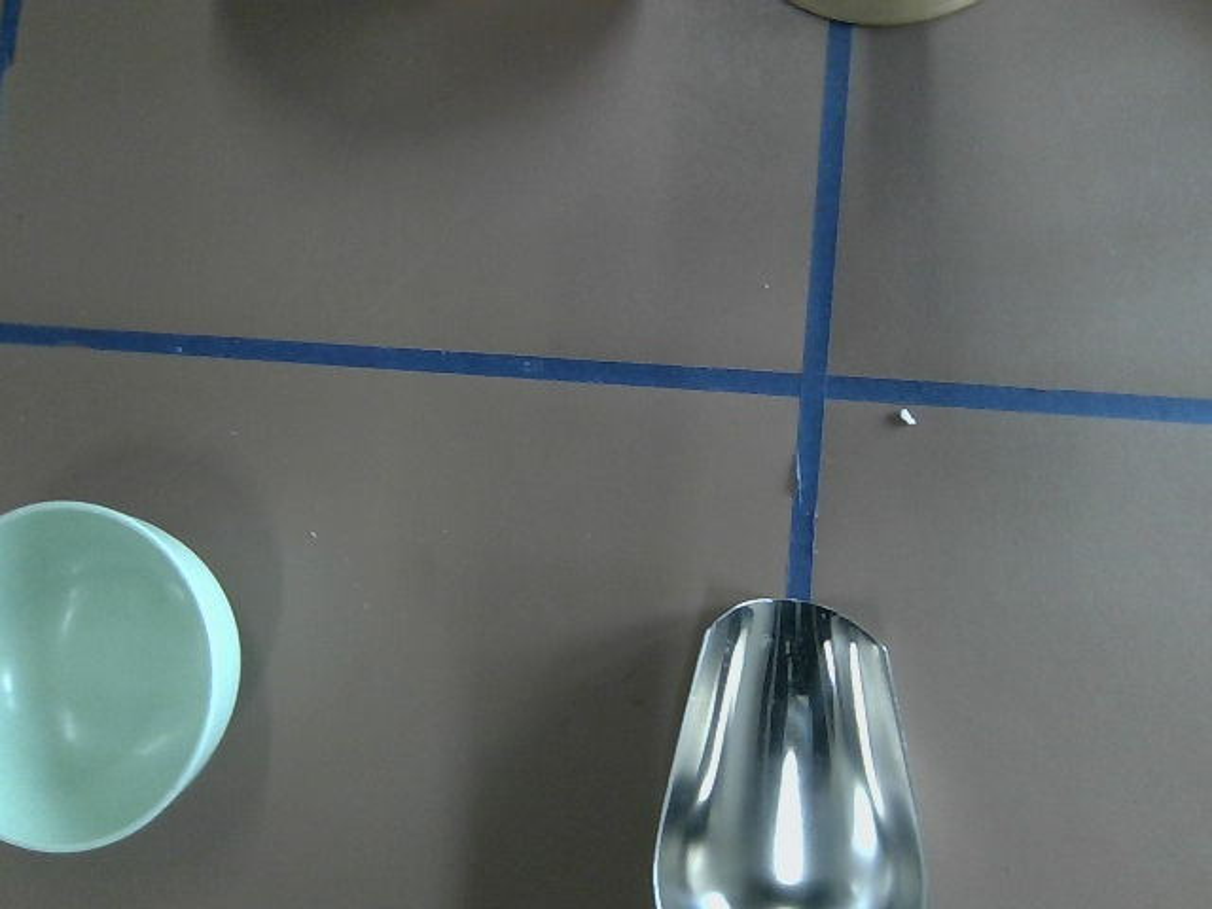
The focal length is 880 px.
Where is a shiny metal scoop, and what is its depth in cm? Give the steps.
Pixel: (794, 775)
Edge pixels: (675, 753), (904, 753)
Size in the image = 904 - 675 = 229 px
Real size: about 8.8 cm
Depth = focal length * real size / size in the image = 880 * 8.8 / 229 = 33.8 cm
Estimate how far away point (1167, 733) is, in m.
0.340
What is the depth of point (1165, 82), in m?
0.356
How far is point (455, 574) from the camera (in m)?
0.381
